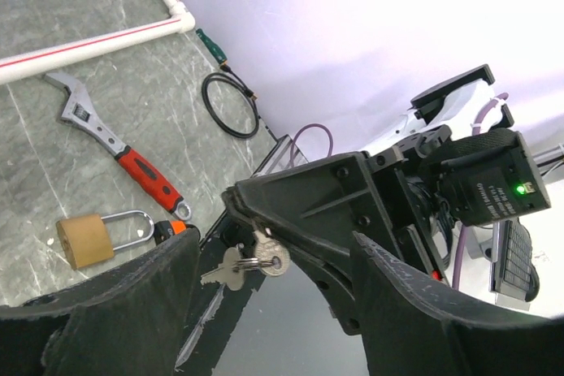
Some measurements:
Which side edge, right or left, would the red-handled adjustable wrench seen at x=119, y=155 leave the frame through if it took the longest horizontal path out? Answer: right
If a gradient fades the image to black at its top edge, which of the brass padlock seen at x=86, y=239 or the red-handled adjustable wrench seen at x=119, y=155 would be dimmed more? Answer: the red-handled adjustable wrench
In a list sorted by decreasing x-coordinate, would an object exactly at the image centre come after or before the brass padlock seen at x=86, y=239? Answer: before
